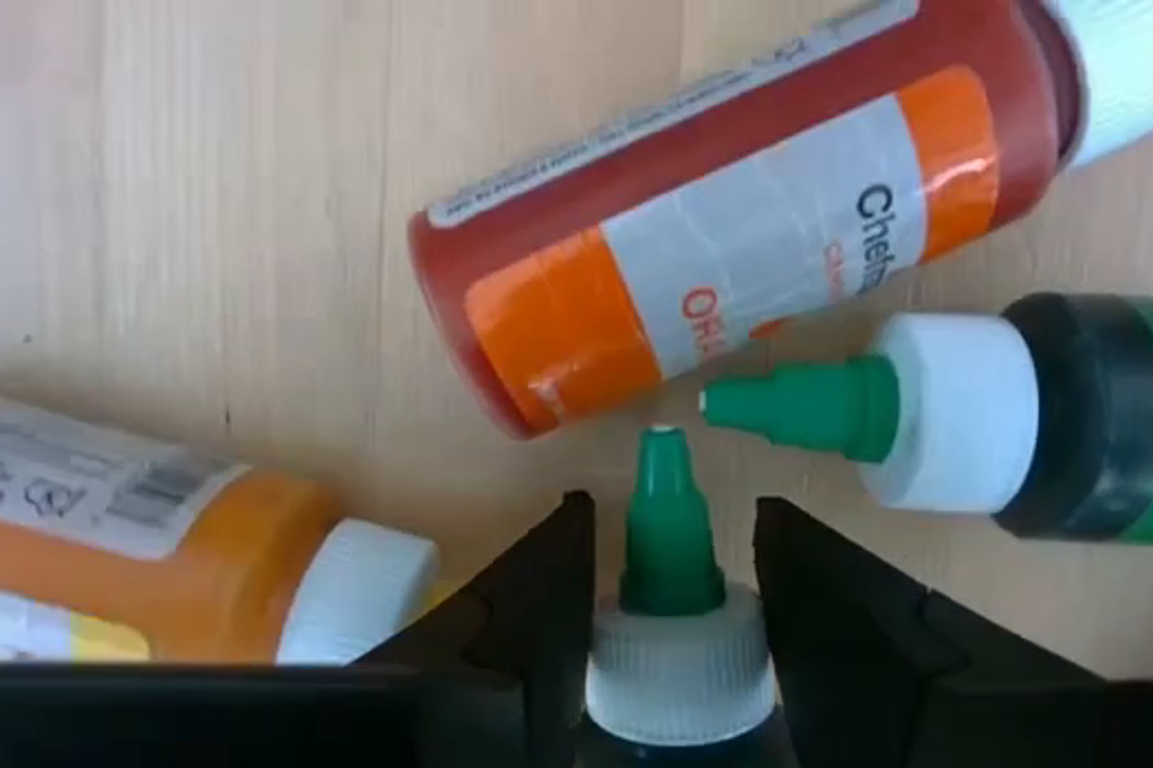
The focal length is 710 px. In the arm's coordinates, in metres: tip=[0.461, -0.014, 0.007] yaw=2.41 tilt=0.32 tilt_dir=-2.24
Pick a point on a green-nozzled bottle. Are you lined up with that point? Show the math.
Green-nozzled bottle: at (663, 549)
Going straight down, the gripper lands at: (670, 527)
Offset right in the picture: about -0.002 m
Offset up in the picture: about -0.001 m
Picture right, in the arm's axes = (cos(yaw), sin(yaw)) = (cos(2.41), sin(2.41)) = (-0.744, 0.668)
Picture up, in the arm's axes = (-sin(yaw), cos(yaw)) = (-0.668, -0.744)
Move = offset right * picture right + offset up * picture up = -0.002 * (-0.744, 0.668) + (-0.001) * (-0.668, -0.744) = (0.002, -0.001) m
Goal = tip + move = (0.461, -0.014) + (0.002, -0.001) = (0.463, -0.015) m
Length of the move = sqrt(0.002^2 + (-0.001)^2) = 0.002 m
Lined up (within 0.02 m)? 0.002 < 0.02, so yes
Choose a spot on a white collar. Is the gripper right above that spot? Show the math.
White collar: at (953, 414)
Going straight down, the gripper lands at: (670, 527)
Offset right in the picture: about 0.034 m
Offset up in the picture: about 0.018 m
Picture right, in the arm's axes = (cos(yaw), sin(yaw)) = (cos(2.41), sin(2.41)) = (-0.744, 0.668)
Picture up, in the arm's axes = (-sin(yaw), cos(yaw)) = (-0.668, -0.744)
Move = offset right * picture right + offset up * picture up = 0.034 * (-0.744, 0.668) + 0.018 * (-0.668, -0.744) = (-0.037, 0.009) m
Goal = tip + move = (0.461, -0.014) + (-0.037, 0.009) = (0.424, -0.005) m
Length of the move = sqrt((-0.037)^2 + 0.009^2) = 0.038 m
Lined up (within 0.02 m)? 0.038 >= 0.02, so no
